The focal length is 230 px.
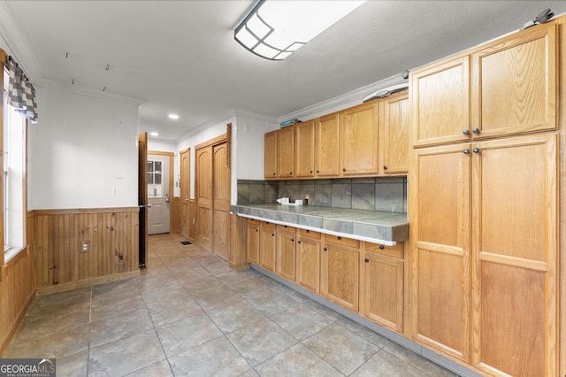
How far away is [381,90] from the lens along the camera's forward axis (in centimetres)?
242

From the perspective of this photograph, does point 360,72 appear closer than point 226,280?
Yes

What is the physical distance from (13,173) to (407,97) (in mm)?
3857

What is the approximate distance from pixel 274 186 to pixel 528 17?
11.0 feet

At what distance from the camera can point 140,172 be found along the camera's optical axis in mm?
3771

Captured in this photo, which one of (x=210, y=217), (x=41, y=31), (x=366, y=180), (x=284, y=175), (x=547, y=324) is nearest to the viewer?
(x=547, y=324)

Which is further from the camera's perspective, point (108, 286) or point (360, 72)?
point (108, 286)

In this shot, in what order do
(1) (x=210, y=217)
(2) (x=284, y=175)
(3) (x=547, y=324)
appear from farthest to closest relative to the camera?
(1) (x=210, y=217) → (2) (x=284, y=175) → (3) (x=547, y=324)

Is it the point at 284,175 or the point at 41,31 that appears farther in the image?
the point at 284,175

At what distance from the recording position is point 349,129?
8.91ft

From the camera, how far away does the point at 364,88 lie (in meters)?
2.80

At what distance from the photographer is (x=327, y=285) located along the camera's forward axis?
2.46m

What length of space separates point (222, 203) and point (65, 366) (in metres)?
2.79

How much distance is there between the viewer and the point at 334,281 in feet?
7.84

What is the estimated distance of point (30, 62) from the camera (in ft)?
7.43

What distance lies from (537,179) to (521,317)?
0.80m

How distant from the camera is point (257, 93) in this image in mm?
3049

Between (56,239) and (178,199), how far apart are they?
3379 mm

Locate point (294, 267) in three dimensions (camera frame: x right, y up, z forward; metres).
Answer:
(0.14, -0.98, 2.88)

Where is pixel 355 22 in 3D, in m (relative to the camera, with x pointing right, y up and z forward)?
(0.53, 1.21, 1.70)

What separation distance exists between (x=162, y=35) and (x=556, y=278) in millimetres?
3052

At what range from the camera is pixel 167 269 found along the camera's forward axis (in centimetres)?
365

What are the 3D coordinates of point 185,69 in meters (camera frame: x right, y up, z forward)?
(-1.02, 1.24, 2.43)
